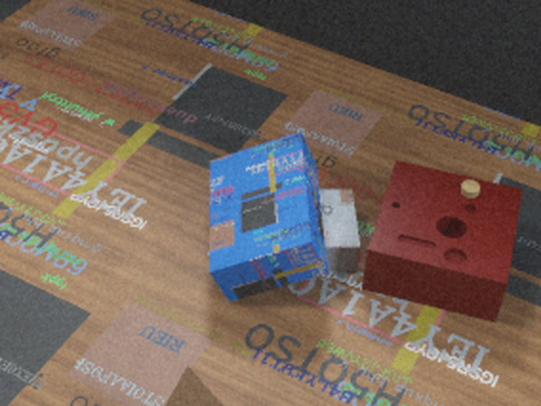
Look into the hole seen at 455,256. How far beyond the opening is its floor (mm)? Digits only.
5

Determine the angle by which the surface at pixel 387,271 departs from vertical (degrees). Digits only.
0

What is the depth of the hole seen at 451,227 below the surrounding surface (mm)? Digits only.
20

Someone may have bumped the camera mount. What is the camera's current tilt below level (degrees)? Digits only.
45

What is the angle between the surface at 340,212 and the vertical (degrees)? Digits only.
90

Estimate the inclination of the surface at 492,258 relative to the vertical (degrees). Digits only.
90

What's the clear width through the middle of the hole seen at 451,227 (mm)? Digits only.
27

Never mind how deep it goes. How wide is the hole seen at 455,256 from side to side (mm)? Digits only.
19

